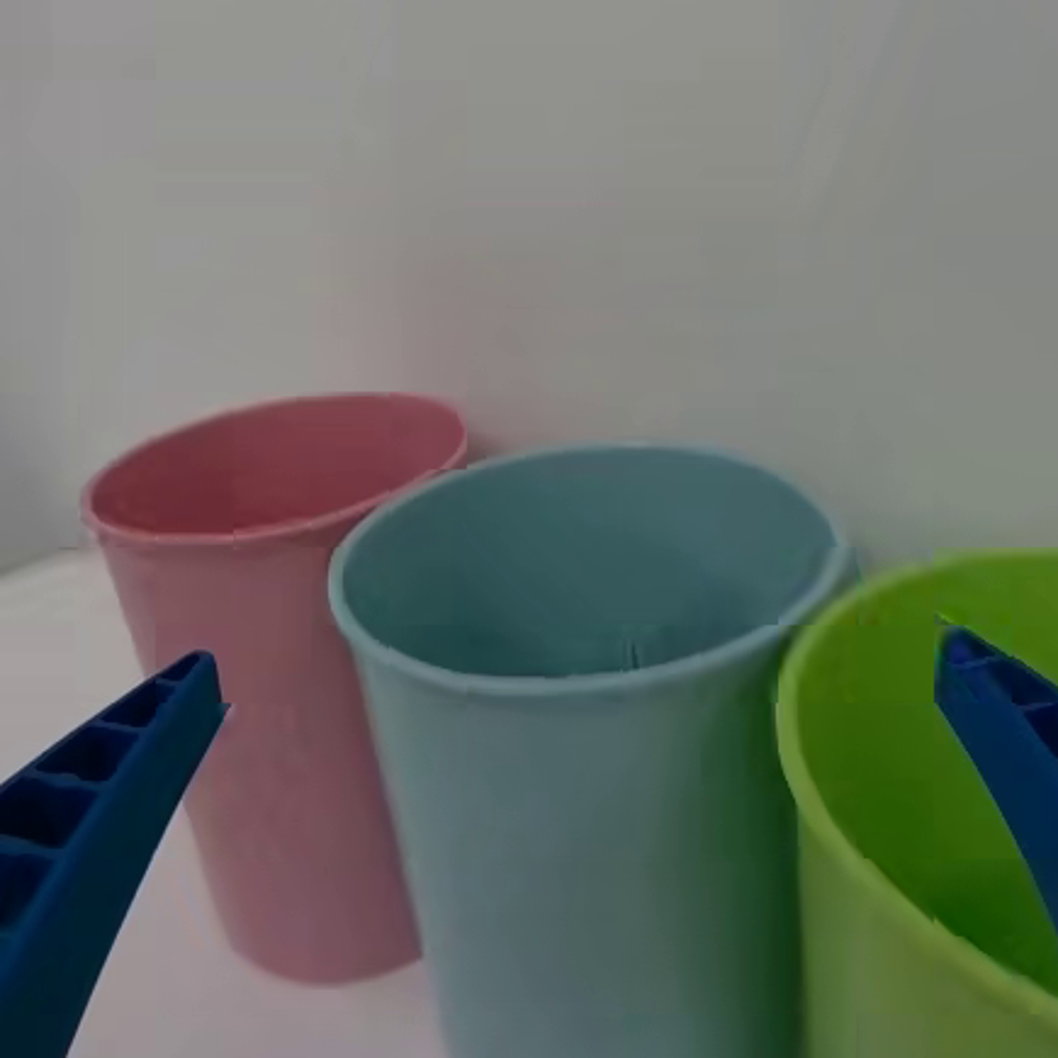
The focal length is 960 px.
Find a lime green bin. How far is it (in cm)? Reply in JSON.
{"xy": [937, 993], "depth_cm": 16.3}
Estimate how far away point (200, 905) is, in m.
0.459
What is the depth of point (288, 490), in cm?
48.5
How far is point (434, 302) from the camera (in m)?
0.466
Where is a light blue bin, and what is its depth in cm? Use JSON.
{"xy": [572, 723], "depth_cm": 23.9}
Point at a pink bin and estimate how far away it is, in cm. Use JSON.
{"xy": [293, 833], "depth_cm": 38.4}
